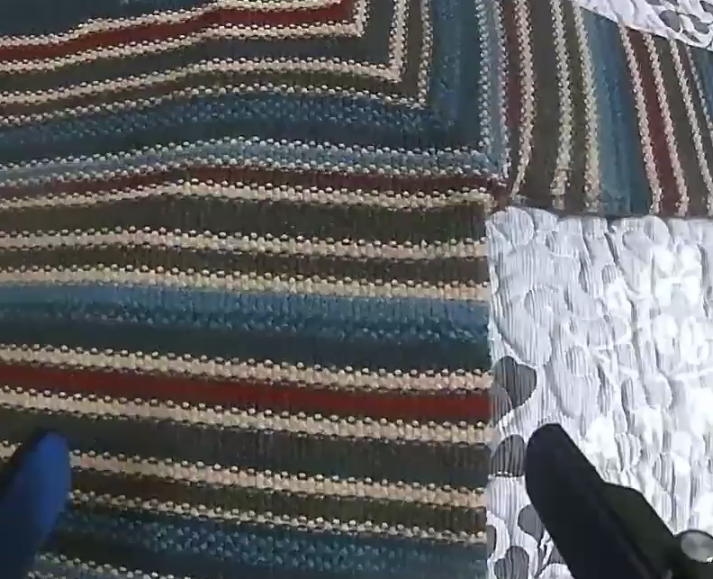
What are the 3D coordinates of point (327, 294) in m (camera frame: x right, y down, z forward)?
(-0.013, 0.002, 0.250)

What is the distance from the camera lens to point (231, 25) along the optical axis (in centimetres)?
27.9

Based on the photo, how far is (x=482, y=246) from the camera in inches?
10.04

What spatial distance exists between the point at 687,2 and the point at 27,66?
1.704ft

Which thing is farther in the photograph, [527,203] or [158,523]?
[527,203]

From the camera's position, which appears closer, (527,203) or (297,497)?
(297,497)

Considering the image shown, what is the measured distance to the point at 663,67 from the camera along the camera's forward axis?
12.99 inches

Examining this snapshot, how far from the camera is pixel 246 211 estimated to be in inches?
10.07

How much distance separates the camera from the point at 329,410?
23.6 cm

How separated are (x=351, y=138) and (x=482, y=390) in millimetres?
137

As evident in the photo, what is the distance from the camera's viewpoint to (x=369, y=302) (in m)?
0.249

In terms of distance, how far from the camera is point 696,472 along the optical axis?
0.258 m

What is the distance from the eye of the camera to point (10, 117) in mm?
259

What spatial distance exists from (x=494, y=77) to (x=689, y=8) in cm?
26.0

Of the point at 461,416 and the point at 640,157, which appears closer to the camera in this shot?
the point at 461,416

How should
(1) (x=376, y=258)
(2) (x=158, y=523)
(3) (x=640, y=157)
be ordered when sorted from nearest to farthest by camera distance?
1. (2) (x=158, y=523)
2. (1) (x=376, y=258)
3. (3) (x=640, y=157)

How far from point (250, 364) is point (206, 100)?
0.139 meters

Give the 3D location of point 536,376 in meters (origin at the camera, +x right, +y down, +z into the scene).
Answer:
(0.089, 0.043, 0.261)

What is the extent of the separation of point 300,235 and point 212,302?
0.168 feet

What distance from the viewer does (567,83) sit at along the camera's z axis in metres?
0.304

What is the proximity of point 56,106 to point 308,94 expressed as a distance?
14.3 centimetres

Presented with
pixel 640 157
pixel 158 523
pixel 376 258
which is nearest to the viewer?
pixel 158 523

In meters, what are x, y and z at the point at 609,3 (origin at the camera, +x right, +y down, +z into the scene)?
(0.202, -0.218, 0.355)
